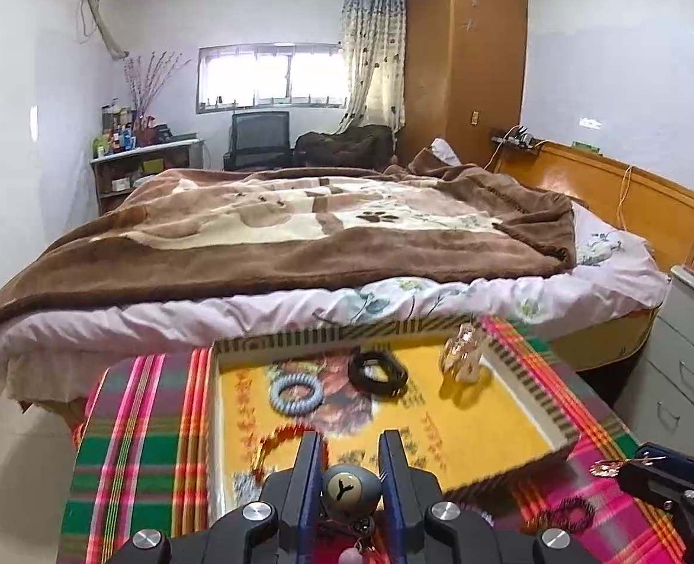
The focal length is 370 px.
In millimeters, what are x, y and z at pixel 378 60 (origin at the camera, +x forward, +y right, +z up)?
(2404, 226, 1717)

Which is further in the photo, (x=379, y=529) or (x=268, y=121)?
(x=268, y=121)

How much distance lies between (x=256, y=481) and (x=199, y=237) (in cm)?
74.0

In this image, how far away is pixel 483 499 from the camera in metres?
0.248

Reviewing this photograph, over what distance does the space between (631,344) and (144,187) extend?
1.994 m

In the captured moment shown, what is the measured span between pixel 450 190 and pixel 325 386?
60.67 inches

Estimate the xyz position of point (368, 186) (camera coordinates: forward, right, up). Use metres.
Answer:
(1.663, 0.095, 0.448)

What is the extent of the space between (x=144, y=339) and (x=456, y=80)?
2.144 meters

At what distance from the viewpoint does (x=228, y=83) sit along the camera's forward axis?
95.63 inches

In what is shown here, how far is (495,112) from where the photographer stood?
200.7 cm

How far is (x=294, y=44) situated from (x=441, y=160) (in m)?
1.558

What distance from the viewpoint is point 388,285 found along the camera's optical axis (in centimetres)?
70.9

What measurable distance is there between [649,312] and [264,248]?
112.4 cm

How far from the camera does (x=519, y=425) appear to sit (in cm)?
32.6

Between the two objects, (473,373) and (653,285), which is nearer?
(473,373)

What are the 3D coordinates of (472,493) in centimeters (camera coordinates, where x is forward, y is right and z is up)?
(24.1, 10.1, -16.5)

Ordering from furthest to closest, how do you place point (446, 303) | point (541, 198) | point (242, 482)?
1. point (541, 198)
2. point (446, 303)
3. point (242, 482)

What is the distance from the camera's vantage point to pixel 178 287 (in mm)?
629

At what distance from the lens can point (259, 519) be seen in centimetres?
6.8

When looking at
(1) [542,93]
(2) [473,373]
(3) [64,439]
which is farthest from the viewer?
(1) [542,93]

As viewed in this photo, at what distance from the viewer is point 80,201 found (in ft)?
5.894

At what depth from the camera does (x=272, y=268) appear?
0.743m

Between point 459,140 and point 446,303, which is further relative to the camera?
point 459,140
